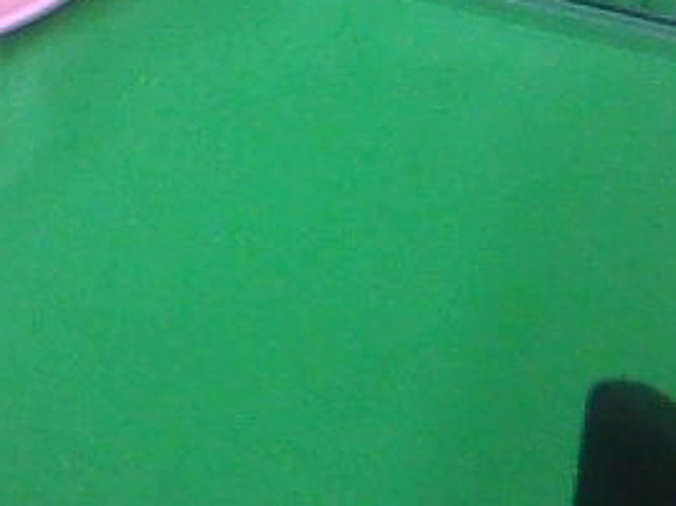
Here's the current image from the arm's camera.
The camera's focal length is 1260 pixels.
(1) How much farther off is point column 322, row 355 than point column 636, row 428?
(a) 128 mm (b) 253 mm (c) 988 mm (d) 500 mm
Solution: b
(2) Along the viewing direction, how far away is point column 651, row 163?
(a) 366 mm (b) 173 mm
Solution: a
(3) Can you tell how far point column 401, row 304 is from the camera?
(a) 861 mm (b) 1320 mm (c) 562 mm (d) 366 mm
Solution: d
(4) Does point column 287, row 150 sit beyond the 900 mm mark from the camera?
(a) Yes (b) No
Solution: b
(5) What's the z-distance of point column 39, row 89 from the camera?
(a) 710 mm (b) 195 mm (c) 1357 mm (d) 372 mm
Solution: d
